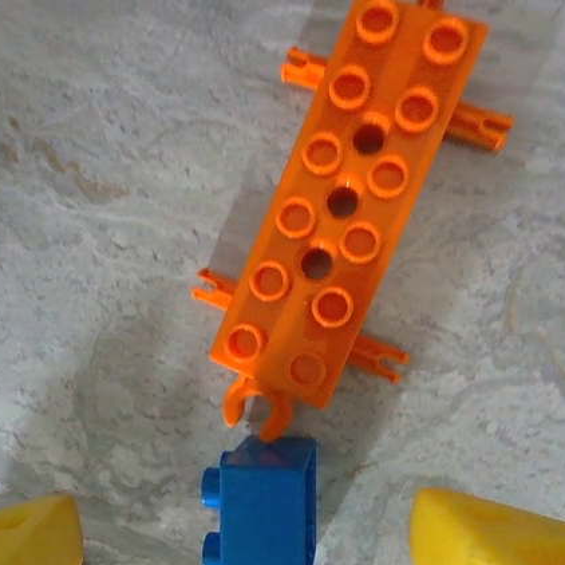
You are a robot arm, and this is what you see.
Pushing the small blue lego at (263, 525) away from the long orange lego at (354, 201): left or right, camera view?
left

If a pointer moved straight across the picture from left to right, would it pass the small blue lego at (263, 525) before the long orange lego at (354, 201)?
yes

